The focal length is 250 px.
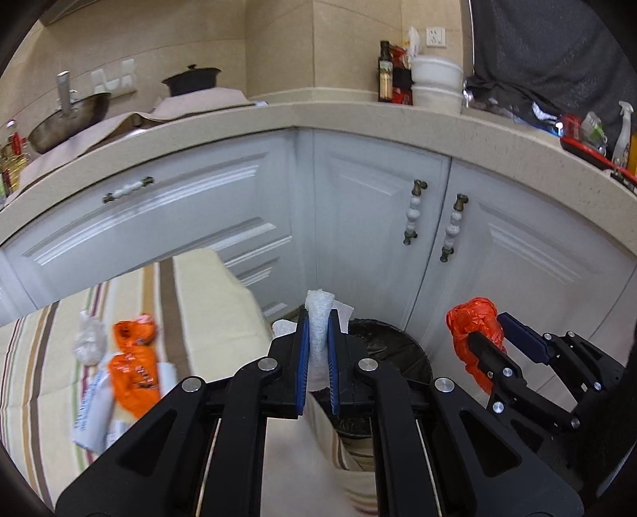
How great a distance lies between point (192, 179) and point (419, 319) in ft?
1.877

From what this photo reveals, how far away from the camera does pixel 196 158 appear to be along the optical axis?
0.437 meters

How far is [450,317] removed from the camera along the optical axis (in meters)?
0.172

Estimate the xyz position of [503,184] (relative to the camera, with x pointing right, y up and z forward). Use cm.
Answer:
(24.9, 9.8, 25.4)

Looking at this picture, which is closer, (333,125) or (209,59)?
(333,125)

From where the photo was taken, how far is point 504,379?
0.314ft

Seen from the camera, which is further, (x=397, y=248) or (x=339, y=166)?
(x=339, y=166)

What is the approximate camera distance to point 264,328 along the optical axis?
0.888ft

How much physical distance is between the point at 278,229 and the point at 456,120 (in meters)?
0.534

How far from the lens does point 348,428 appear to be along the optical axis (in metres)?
0.420

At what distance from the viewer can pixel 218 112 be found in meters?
0.402

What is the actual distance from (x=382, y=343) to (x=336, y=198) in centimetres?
35.2

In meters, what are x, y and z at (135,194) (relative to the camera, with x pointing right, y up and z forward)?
(-0.376, 0.127, 0.385)

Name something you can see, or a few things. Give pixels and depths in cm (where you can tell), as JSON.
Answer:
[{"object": "white crumpled tissue", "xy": [318, 318], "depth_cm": 11.7}, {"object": "white tube", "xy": [92, 409]}, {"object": "clear crumpled bag", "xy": [90, 341]}, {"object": "orange wrapper", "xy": [131, 370], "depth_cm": 16.2}, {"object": "striped worktop", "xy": [207, 302], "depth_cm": 28.6}, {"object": "black-lined trash bin", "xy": [392, 358]}]

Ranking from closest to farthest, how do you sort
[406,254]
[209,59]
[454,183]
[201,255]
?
[454,183] → [201,255] → [406,254] → [209,59]

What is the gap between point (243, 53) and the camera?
768 millimetres

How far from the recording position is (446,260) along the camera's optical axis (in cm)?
35.7

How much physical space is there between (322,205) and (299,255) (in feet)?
0.728
